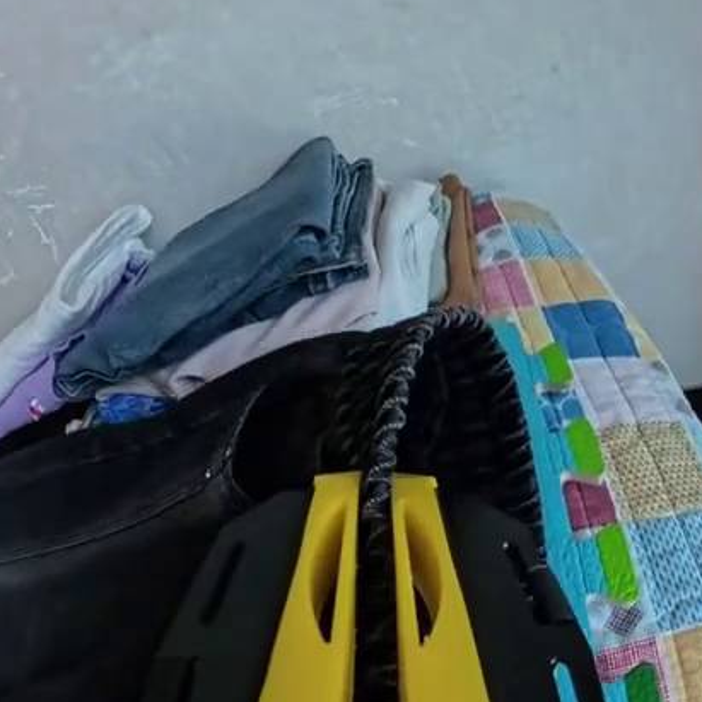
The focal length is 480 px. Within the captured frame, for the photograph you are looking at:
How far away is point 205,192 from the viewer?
0.695 metres

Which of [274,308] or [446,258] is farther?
[446,258]

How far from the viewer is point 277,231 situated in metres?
0.384

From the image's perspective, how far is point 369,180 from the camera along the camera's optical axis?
0.519 metres

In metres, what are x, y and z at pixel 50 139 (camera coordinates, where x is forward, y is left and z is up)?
(0.633, 0.446, 0.343)

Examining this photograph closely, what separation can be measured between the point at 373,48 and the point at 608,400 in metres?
0.513

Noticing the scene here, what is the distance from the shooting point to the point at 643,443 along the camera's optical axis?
0.957 ft

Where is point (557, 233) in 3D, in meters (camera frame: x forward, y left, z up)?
(0.536, -0.237, 0.147)

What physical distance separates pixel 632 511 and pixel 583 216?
565 mm

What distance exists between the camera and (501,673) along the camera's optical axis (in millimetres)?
58

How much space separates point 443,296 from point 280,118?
0.368m

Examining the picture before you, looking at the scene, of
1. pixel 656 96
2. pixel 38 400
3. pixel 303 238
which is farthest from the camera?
pixel 656 96

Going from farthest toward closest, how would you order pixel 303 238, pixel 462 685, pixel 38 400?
pixel 38 400
pixel 303 238
pixel 462 685

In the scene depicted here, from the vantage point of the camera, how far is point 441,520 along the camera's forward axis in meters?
0.093

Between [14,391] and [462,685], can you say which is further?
[14,391]

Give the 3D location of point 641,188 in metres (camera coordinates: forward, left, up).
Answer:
(0.653, -0.432, 0.272)

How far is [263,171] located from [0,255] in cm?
51.1

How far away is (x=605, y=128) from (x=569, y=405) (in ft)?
1.683

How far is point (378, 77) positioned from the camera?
59.3 centimetres

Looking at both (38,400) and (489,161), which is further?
(489,161)

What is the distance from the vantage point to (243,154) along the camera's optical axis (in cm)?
66.2

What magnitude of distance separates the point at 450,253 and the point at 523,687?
0.475 m

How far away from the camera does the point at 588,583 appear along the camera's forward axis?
0.683 ft
